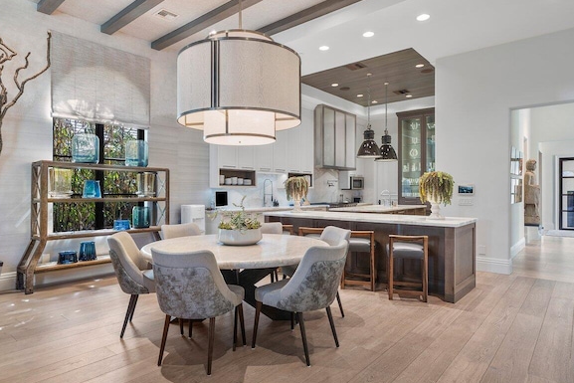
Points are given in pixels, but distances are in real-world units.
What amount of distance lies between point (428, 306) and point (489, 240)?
2149 mm

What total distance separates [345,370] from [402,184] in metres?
7.26

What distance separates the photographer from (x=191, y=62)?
225 centimetres

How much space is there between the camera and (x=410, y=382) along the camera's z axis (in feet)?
7.46

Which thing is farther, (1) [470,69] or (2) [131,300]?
(1) [470,69]

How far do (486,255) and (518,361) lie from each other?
9.99 ft

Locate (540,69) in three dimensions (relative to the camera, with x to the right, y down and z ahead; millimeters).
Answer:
(3244, -1568, 4833)

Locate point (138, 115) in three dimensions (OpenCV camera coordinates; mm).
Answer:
(-2115, -1079, 5259)

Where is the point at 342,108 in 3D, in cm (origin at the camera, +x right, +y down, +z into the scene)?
(135, -200, 905)

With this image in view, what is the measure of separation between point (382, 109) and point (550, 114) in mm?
4134

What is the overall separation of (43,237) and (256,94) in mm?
3412

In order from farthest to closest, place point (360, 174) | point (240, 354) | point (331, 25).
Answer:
point (360, 174) → point (331, 25) → point (240, 354)

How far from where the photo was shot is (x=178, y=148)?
574 centimetres

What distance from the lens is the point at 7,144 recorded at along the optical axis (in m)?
4.18

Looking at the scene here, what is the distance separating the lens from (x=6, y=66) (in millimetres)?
4177

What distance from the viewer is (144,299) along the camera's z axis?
12.8 feet

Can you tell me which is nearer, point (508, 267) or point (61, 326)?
point (61, 326)

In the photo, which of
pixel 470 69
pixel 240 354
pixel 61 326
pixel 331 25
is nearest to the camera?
pixel 240 354

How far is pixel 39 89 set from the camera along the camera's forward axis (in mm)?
4393

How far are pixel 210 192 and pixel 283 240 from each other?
309cm

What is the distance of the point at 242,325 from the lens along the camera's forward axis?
2751 millimetres

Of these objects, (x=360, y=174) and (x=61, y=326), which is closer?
(x=61, y=326)

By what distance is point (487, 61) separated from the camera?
5.24 meters
